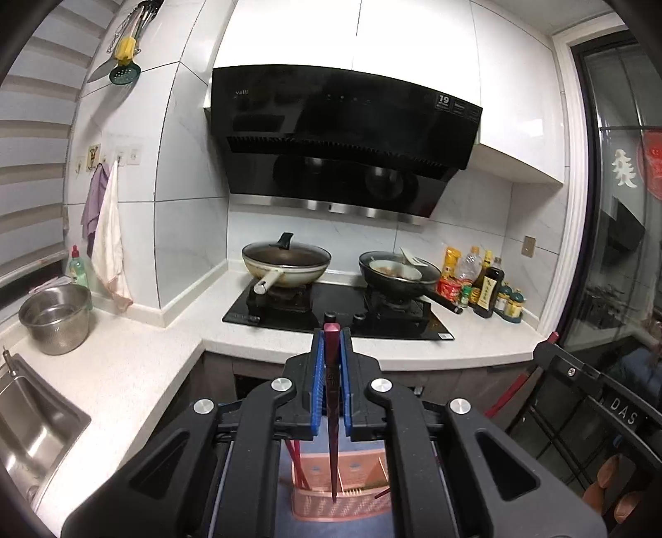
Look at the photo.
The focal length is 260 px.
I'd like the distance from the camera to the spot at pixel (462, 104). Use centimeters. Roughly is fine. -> Roughly 61 cm.
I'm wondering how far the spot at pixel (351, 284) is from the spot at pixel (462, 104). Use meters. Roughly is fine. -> Roughly 0.89 m.
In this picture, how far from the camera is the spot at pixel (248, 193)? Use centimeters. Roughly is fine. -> Roughly 101 cm.
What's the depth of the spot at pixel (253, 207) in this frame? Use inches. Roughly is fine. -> Roughly 43 in.
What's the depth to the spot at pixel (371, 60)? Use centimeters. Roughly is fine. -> Roughly 59 cm.
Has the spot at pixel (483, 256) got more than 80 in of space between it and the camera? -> No.
